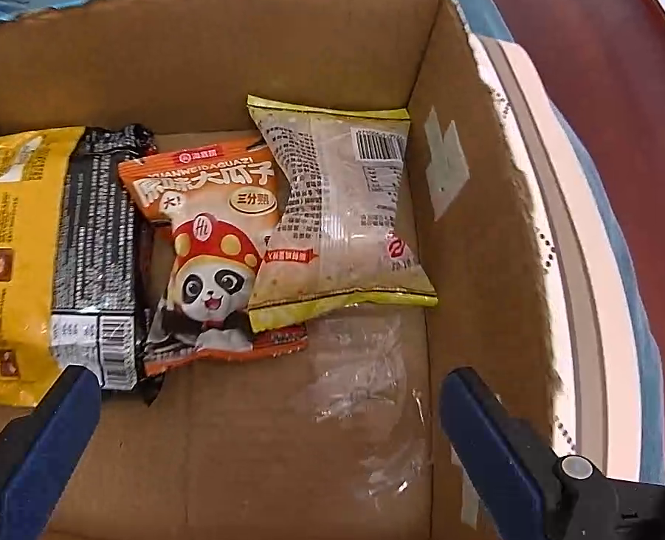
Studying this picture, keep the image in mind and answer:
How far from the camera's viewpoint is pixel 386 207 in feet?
0.628

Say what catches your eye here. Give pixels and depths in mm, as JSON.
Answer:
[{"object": "open cardboard box", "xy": [243, 490], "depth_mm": 193}, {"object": "orange panda packet", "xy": [209, 254], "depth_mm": 196}, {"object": "black packet", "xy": [99, 254], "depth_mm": 193}, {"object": "pale yellow-edged packet", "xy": [342, 209], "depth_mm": 187}, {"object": "yellow packet", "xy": [10, 261], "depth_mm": 184}, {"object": "dark red wooden floor", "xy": [641, 187], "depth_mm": 1106}]

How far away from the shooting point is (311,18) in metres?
0.177

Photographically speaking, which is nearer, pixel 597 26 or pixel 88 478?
pixel 88 478

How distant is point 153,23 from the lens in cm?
16.8

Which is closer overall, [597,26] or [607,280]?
[607,280]

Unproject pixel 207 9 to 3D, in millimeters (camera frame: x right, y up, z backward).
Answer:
(-50, 110, -166)

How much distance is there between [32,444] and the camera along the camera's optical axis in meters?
0.068

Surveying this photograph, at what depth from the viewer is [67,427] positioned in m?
0.082

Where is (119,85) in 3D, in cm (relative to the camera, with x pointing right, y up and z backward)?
(-10.6, 9.3, -20.0)

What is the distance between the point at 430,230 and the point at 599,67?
146.4cm

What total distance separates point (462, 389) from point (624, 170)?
4.423ft

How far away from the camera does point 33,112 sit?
8.04 inches

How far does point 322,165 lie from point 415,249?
65 mm

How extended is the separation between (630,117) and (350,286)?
1445mm

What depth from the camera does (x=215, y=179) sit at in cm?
20.8

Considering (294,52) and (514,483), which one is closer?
(514,483)

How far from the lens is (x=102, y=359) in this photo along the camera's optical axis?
0.609 ft
